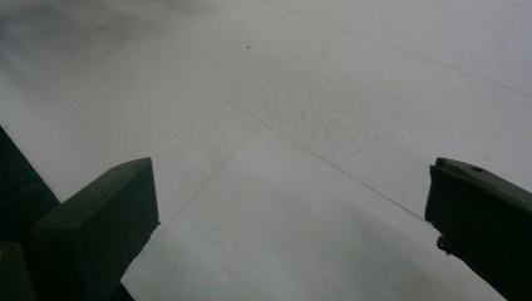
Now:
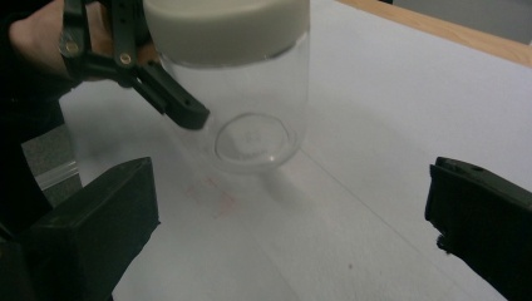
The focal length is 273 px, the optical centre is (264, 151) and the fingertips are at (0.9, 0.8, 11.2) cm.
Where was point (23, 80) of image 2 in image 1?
out of view
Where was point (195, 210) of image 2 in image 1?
[88, 53]
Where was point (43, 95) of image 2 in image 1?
out of view
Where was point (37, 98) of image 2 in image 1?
out of view
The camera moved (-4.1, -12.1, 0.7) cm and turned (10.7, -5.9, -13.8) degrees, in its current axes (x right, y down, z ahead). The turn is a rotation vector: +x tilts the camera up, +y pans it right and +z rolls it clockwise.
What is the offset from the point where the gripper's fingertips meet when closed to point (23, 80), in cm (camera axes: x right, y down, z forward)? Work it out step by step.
In image 1: out of view, so can't triangulate
Estimated depth ~ 22.5 cm
Right of the camera ~ -20.1 cm
Down from the camera ~ -5.9 cm
Offset = (right, down, depth) - fingertips = (-20.1, -5.9, 22.5) - (0.9, 0.8, 11.2) = (-21.0, -6.7, 11.3) cm
If I closed now, would that point be between the fingertips? no
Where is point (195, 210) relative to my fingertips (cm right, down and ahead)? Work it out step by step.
In image 1: (88, 53)
Lens distortion: small
With the camera's turn undone = (88, 53) rotated by (-10.7, 5.9, 13.8) degrees = (153, 79)
Parallax in y = 79 - 210 = -131 px
Pixels from centre = 79 - 151 = -72 px
Depth = (focal length * move down - pixels from centre * move ahead) / parallax = (273 * (-12.1) - (-72) * 0.7) / (-131) = (-3303.3 - (-50.4)) / (-131) = -3252.9 / (-131) = 24.8 cm
Right of the camera = (x - centre x) * depth / focal length = (195 - 264) * 24.8 / 273 = -6.3 cm
Down from the camera = (y - centre y) * depth / focal length = (210 - 151) * 24.8 / 273 = 5.4 cm
Offset = (right, down, depth) - fingertips = (-6.3, 5.4, 24.8) - (0.9, 0.8, 11.2) = (-7.2, 4.6, 13.6) cm
If I closed now, would that point be between the fingertips? no
